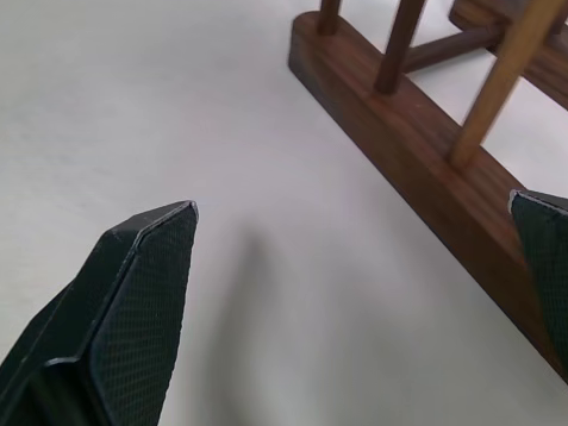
depth order the spot at [95, 189] vs the spot at [157, 351] - farther: the spot at [95, 189]
the spot at [455, 264] distance to camera: 14.0 centimeters
the spot at [168, 265] or the spot at [54, 210] in front: the spot at [168, 265]
which nearer the spot at [567, 213] or the spot at [26, 369]: the spot at [26, 369]
dist the spot at [567, 213] to the spot at [54, 210]: 13.2 centimeters
